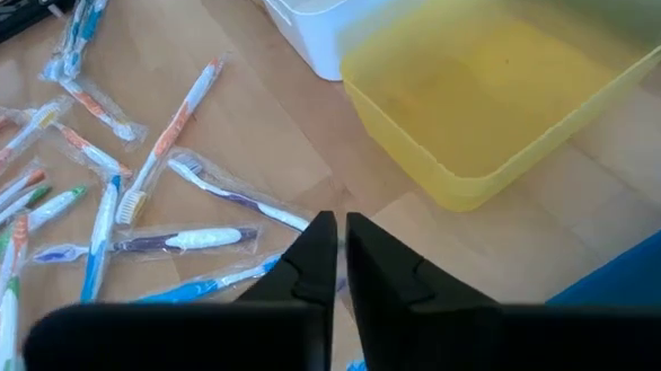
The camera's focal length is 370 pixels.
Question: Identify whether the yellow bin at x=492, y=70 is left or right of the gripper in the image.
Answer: right

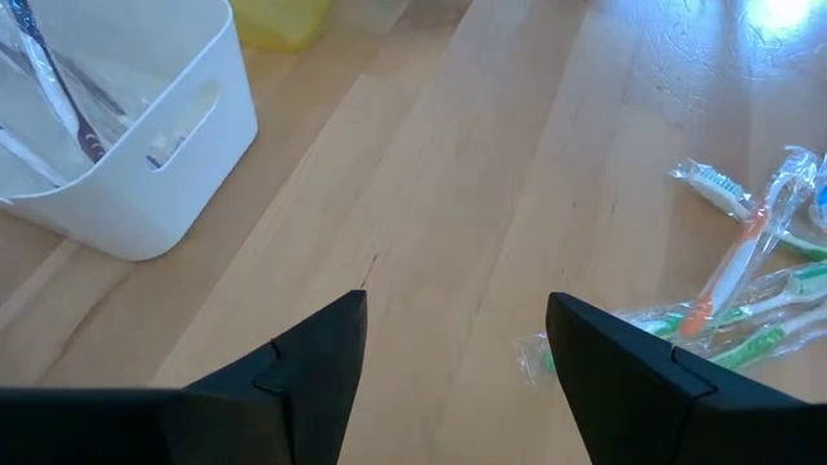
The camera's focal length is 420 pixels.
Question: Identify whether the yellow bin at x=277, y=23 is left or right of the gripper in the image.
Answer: left

